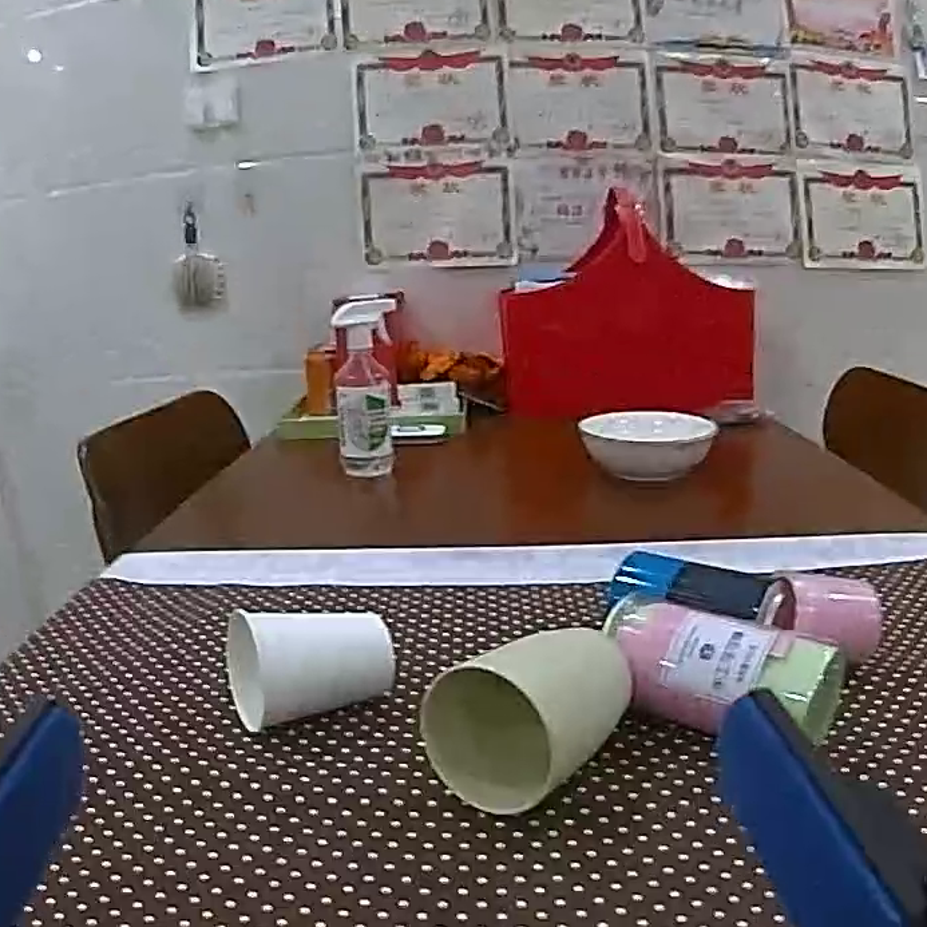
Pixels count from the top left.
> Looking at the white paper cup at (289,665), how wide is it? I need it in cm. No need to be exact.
~6 cm
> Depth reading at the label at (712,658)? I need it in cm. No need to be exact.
~41 cm
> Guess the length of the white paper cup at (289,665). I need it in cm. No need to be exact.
~10 cm
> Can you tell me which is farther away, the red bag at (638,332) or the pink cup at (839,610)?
the red bag
